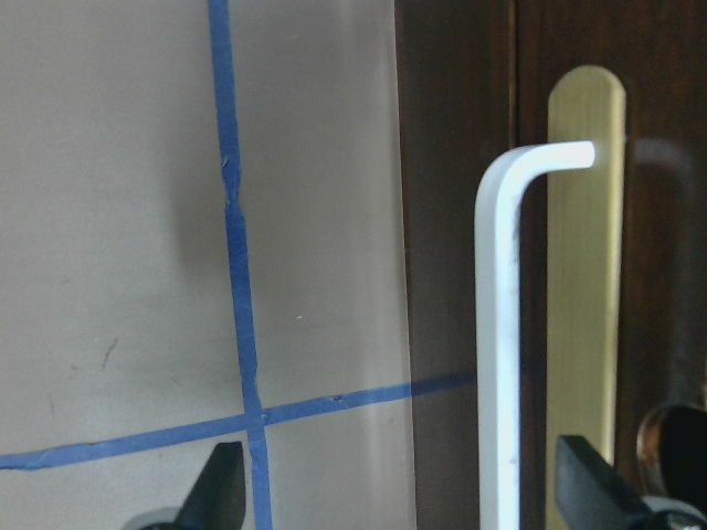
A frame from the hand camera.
So how far away from us is the point at <162, 149> in this picture?
about 25.9 cm

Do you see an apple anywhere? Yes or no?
no

